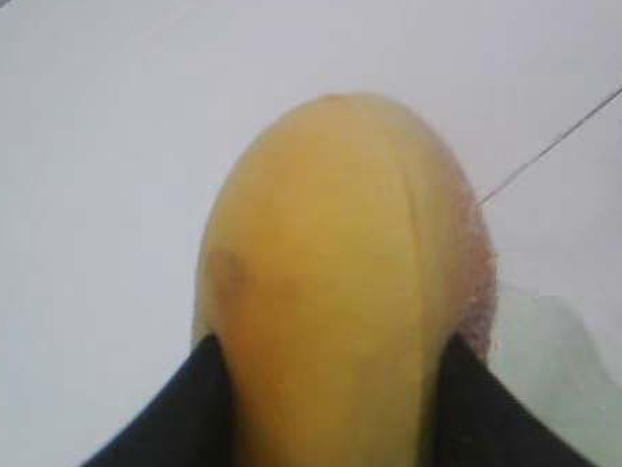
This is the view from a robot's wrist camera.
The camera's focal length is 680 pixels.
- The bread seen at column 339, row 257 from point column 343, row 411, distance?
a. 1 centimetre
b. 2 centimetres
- b.
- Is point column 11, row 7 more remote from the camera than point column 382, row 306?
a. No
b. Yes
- b.
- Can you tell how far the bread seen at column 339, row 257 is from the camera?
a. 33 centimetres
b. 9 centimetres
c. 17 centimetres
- b.
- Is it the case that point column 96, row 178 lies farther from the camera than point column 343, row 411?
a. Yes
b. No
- a.
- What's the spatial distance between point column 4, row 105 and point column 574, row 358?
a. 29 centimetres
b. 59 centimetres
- b.
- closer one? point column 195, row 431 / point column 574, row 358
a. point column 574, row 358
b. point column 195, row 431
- b.
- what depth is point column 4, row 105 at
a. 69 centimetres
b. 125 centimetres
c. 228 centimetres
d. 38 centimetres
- a.
